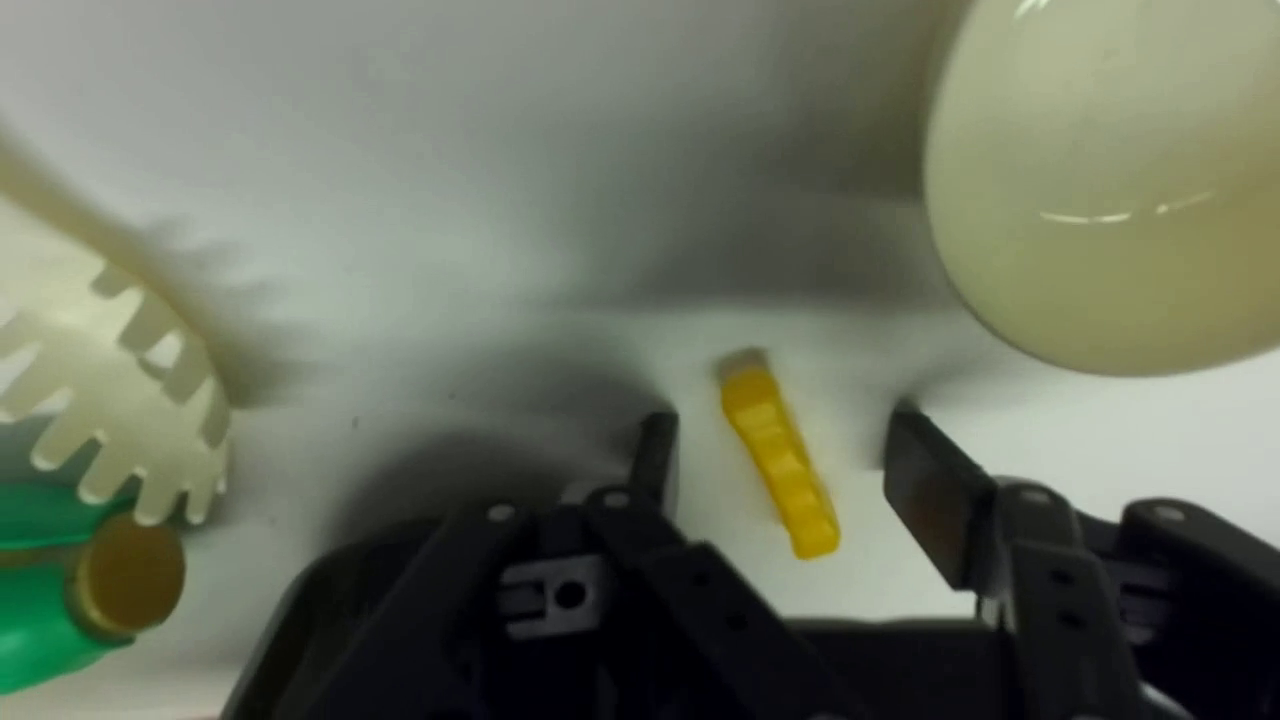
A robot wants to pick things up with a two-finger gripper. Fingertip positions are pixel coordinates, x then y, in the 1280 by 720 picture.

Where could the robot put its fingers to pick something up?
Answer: [[714, 480], [853, 432]]

